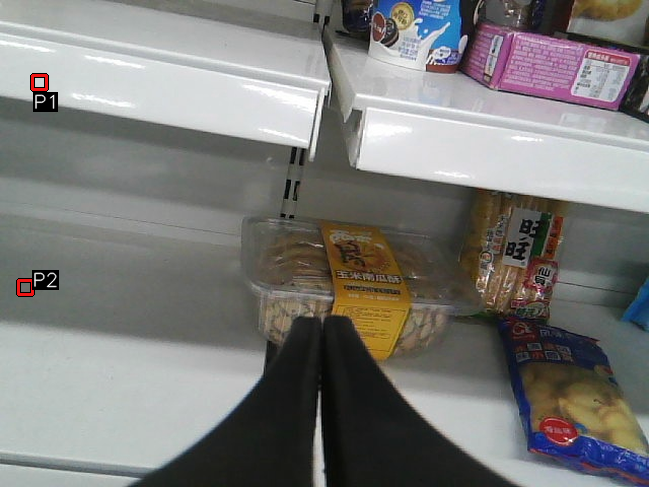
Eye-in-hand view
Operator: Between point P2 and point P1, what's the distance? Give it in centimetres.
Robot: around 37.1 centimeters
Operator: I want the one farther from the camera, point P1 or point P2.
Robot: point P2
